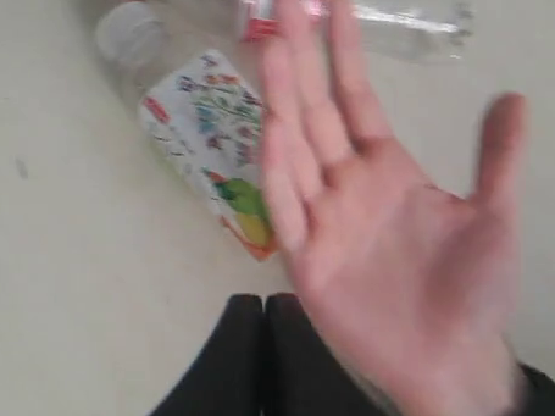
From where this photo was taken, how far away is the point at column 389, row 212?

0.27 metres

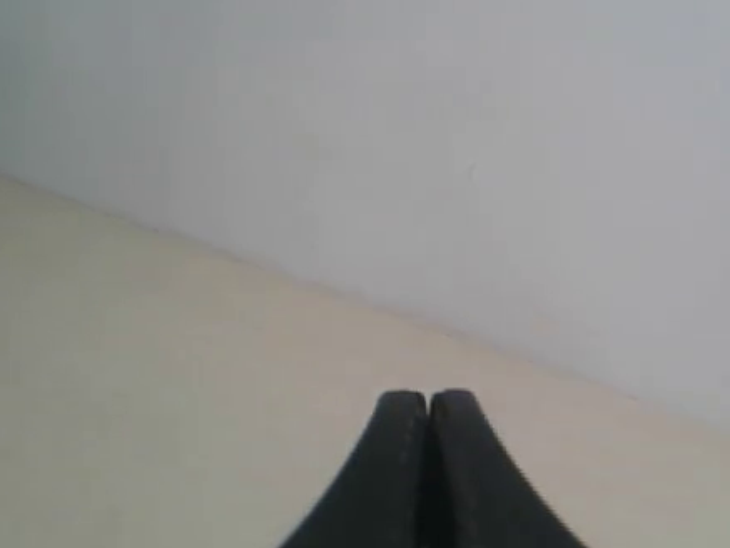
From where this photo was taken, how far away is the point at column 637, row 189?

0.69 metres

